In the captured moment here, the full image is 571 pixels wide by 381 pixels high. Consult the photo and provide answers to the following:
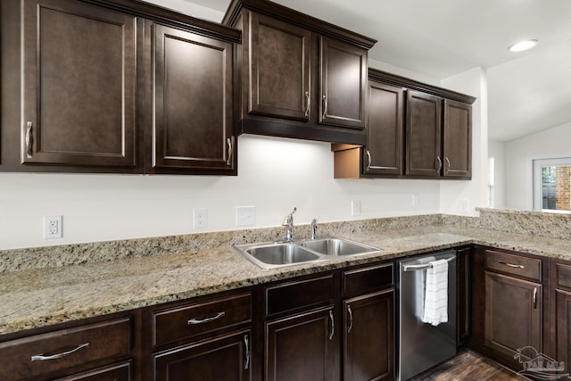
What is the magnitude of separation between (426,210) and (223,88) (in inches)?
98.2

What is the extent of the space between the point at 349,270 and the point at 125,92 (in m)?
1.51

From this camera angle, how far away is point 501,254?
6.66 feet

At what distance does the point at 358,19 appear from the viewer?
79.3 inches

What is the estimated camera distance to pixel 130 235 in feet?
5.38

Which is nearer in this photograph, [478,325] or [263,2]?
[263,2]

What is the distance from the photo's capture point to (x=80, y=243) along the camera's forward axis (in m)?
1.51

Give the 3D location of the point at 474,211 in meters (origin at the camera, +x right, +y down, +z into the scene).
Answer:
(1.91, 0.21, 2.79)

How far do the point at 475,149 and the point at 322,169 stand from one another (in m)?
1.72

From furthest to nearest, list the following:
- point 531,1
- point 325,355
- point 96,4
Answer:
point 531,1 > point 325,355 > point 96,4

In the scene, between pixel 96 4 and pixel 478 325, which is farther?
pixel 478 325

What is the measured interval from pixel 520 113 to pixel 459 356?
12.9 ft

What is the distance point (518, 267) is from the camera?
194 cm

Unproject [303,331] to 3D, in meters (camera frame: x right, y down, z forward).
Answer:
(0.10, 0.74, 1.46)

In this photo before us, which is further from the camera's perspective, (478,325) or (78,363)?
(478,325)

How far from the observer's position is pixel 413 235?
236cm

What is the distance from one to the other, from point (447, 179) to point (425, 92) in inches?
34.1

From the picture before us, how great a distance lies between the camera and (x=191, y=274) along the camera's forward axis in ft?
4.37

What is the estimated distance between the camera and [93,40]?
128 centimetres

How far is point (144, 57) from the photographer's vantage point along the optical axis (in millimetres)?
1375

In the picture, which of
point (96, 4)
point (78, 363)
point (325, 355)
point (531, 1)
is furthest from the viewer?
point (531, 1)

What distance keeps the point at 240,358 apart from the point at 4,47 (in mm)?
1672

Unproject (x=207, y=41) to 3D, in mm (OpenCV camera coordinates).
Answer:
(-430, -820, 1519)
